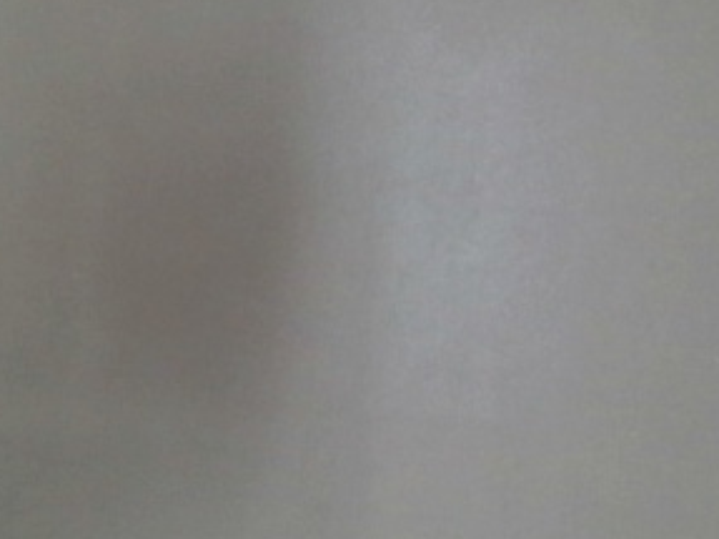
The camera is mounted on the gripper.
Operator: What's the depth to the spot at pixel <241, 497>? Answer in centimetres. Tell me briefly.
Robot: Somewhere near 47.3 cm.
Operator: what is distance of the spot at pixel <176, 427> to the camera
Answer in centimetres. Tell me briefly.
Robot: Around 46.9 cm.
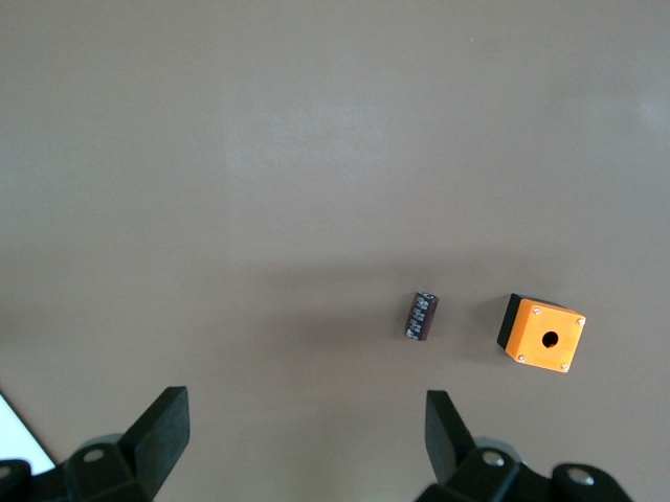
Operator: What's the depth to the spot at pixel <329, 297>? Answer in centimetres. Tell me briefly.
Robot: Somewhere near 56.2 cm.
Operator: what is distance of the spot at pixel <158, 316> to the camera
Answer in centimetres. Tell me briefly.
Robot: Around 56.9 cm.
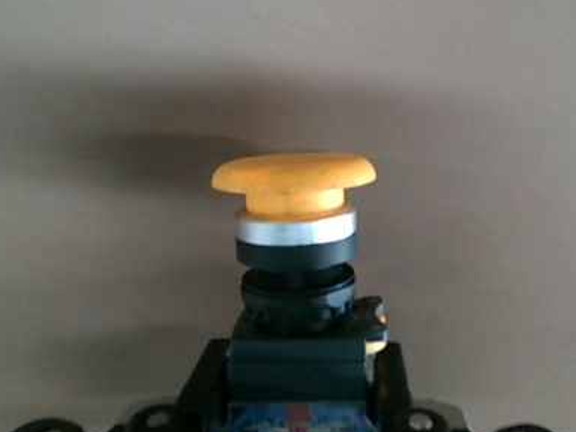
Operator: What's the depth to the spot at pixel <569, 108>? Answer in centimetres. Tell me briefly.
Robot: Somewhere near 17.1 cm.
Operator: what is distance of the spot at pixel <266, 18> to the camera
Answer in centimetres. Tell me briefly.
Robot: Around 15.7 cm.
